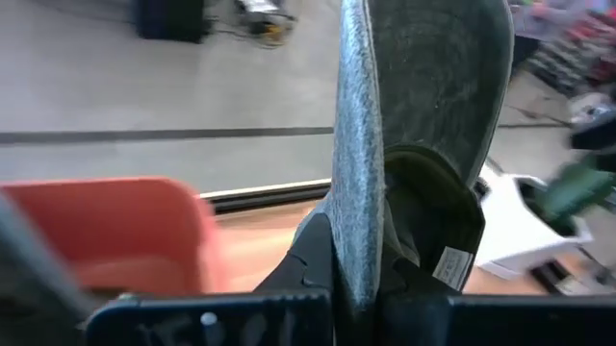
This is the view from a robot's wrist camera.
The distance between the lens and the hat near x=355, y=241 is 7.0 cm.
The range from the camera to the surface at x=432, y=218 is 16.6 cm.
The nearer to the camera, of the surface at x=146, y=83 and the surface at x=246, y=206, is the surface at x=246, y=206.
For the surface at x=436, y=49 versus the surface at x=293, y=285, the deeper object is the surface at x=436, y=49.
